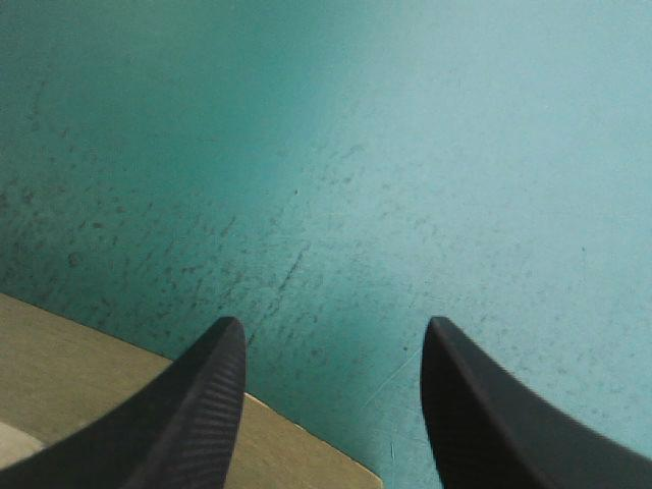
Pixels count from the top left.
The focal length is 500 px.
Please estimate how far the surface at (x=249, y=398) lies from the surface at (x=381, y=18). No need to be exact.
246 millimetres.
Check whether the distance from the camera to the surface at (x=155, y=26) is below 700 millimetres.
Yes.
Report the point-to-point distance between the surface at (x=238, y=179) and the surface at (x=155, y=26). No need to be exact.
117 millimetres.
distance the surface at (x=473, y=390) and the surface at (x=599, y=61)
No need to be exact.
292 millimetres.
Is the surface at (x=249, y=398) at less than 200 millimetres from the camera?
No.
